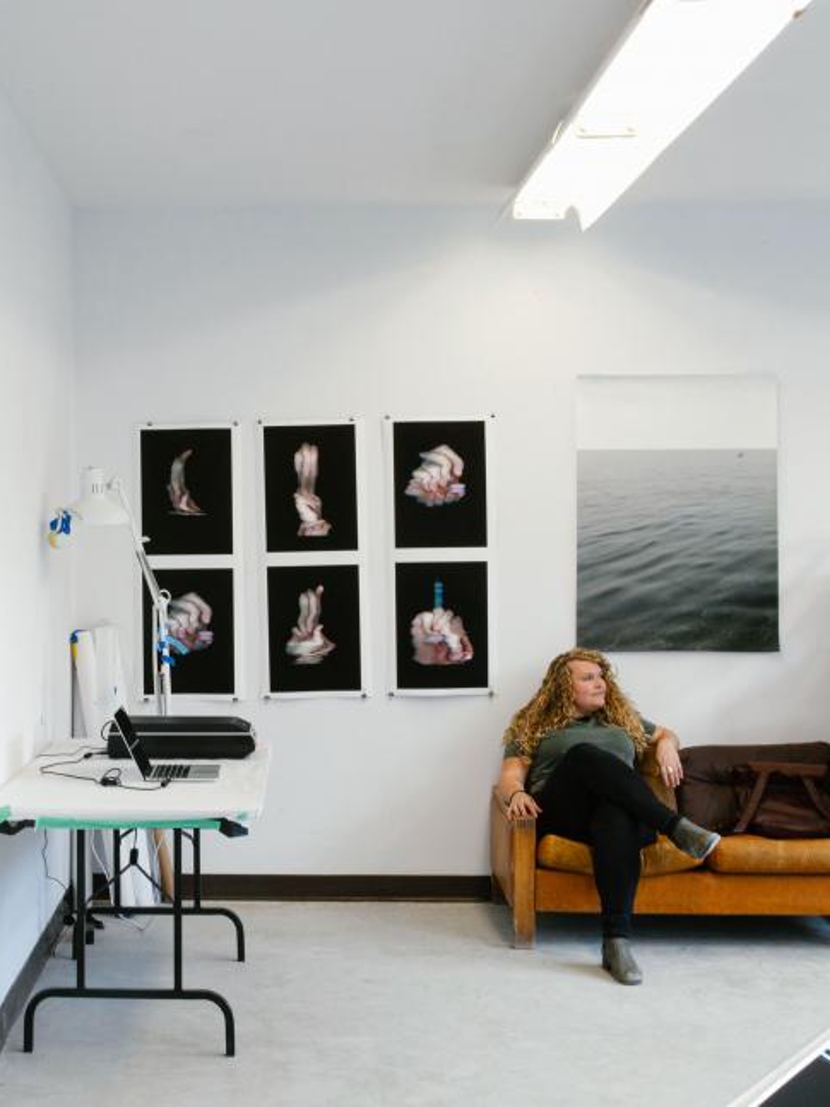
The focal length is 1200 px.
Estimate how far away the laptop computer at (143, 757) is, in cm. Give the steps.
Endpoints: (114, 711), (191, 776)
True span ≈ 29.2 cm
Span in pixels = √((191 - 114)² + (776 - 711)²) = 101 px
Depth = focal length × true span / span in pixels = 1200 × 29.2 / 101 = 346.9 cm
